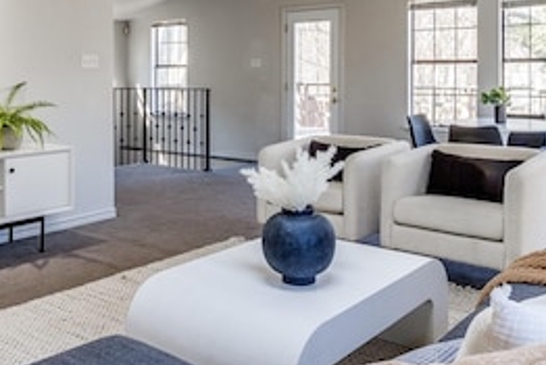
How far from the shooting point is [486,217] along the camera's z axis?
377 cm

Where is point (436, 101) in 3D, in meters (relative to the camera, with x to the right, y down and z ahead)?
(1.81, -0.93, 7.81)

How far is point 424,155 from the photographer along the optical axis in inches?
168

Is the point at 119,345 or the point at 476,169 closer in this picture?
the point at 119,345

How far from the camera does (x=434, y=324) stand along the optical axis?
291 cm

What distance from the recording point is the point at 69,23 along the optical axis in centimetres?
486

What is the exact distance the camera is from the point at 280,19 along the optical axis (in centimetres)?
865

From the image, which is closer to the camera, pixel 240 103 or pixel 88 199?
pixel 88 199

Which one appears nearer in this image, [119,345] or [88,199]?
[119,345]

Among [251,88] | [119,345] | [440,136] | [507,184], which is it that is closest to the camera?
[119,345]

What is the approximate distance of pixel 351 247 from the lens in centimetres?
306

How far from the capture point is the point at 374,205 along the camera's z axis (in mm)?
4400

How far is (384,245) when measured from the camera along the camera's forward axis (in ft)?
13.7

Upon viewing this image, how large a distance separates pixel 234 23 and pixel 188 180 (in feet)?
8.96

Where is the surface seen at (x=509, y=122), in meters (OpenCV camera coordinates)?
(2.40, -0.65, 7.24)

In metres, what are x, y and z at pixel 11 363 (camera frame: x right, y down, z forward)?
(-1.05, 0.72, 2.80)

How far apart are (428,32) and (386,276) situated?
565 cm

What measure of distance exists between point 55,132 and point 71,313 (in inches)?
75.1

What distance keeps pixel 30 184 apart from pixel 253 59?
16.8ft

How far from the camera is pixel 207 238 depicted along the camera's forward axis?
193 inches

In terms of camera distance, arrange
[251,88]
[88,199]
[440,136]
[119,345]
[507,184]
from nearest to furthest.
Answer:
[119,345]
[507,184]
[88,199]
[440,136]
[251,88]

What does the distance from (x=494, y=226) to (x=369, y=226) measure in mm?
845

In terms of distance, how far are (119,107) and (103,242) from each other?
5.70 m
